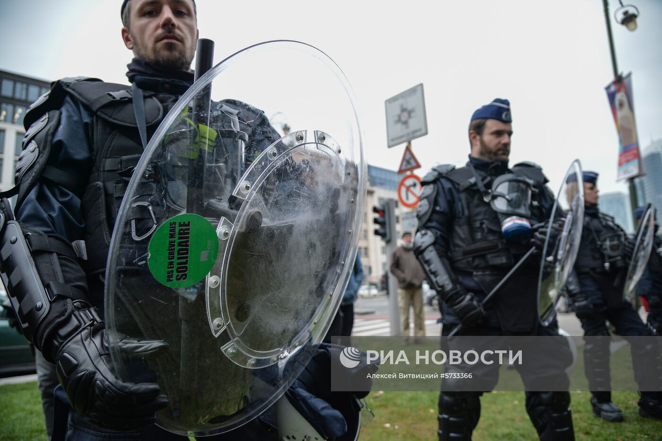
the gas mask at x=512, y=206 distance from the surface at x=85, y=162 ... 139.4 centimeters
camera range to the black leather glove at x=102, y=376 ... 82.5 centimeters
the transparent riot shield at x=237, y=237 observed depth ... 90.8 centimeters
